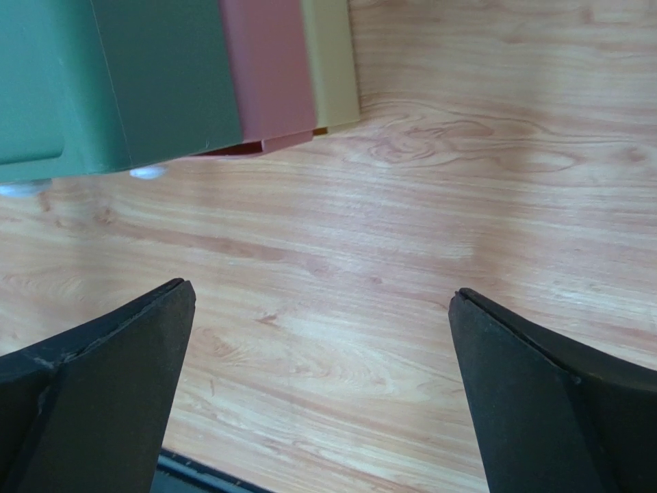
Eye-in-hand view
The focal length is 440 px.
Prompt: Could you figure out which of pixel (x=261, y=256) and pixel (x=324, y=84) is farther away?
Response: pixel (x=261, y=256)

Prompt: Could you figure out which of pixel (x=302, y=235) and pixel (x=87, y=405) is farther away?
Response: pixel (x=302, y=235)

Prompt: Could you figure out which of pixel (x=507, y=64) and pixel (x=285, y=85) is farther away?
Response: pixel (x=507, y=64)

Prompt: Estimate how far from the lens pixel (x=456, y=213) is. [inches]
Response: 12.0

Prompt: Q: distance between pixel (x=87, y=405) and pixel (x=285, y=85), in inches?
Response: 6.3

